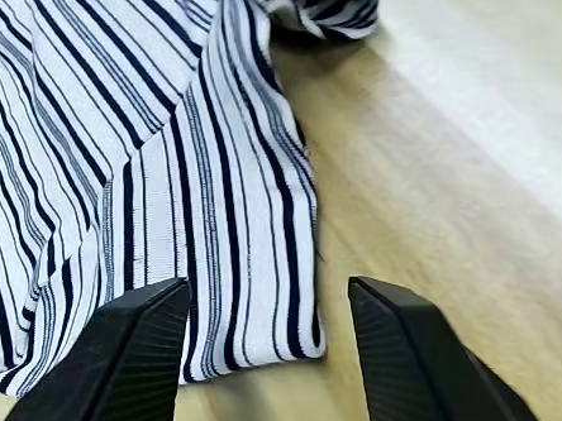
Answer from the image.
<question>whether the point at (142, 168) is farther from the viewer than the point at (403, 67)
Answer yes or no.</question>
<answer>Yes</answer>
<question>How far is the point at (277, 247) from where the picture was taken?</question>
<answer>12.4 cm</answer>
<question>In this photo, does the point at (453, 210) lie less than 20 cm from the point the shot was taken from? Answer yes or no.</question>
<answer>Yes</answer>
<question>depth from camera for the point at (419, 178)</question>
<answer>11.9 cm</answer>
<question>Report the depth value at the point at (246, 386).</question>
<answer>11.7 cm</answer>
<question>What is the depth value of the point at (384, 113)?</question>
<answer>13.0 cm</answer>
